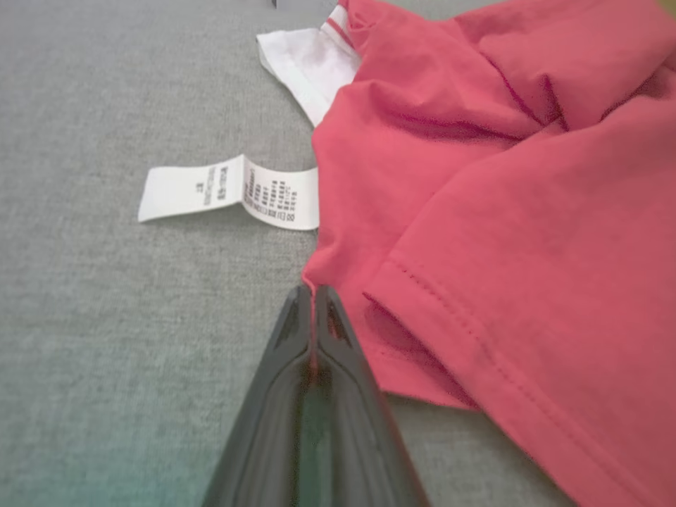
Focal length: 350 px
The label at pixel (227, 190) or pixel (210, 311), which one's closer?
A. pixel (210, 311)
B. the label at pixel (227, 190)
A.
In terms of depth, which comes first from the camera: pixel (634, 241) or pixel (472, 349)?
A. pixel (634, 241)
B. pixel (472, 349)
B.
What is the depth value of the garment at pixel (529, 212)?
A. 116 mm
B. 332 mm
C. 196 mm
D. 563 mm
A.
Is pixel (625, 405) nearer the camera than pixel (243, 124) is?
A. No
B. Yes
B.
